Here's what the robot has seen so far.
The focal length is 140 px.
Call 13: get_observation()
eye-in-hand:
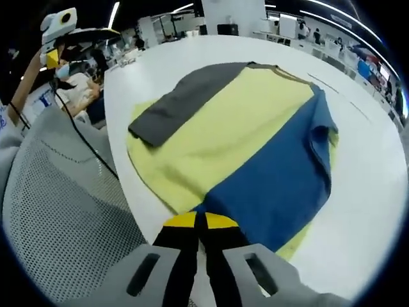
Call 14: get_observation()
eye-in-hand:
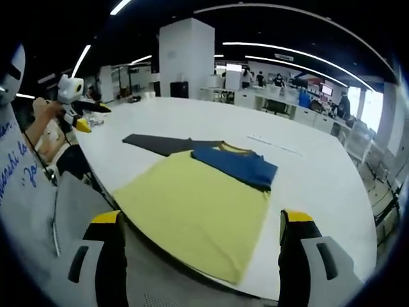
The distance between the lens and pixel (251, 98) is two hundred twenty centimetres.
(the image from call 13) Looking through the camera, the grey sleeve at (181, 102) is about twenty-three centimetres away.
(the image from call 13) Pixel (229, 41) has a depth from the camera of sixty-six centimetres.
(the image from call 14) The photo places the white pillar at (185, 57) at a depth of two hundred forty-three centimetres.
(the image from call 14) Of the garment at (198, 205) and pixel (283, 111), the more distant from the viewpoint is pixel (283, 111).
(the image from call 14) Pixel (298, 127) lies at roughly seventy-nine centimetres from the camera.
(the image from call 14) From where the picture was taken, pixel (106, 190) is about thirty-two centimetres away.
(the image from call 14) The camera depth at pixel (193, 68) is two hundred fifty-seven centimetres.
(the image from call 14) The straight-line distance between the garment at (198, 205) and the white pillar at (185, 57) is three hundred thirteen centimetres.
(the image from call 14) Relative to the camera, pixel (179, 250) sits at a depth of twenty-one centimetres.
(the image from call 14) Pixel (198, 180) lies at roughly thirty-seven centimetres from the camera.
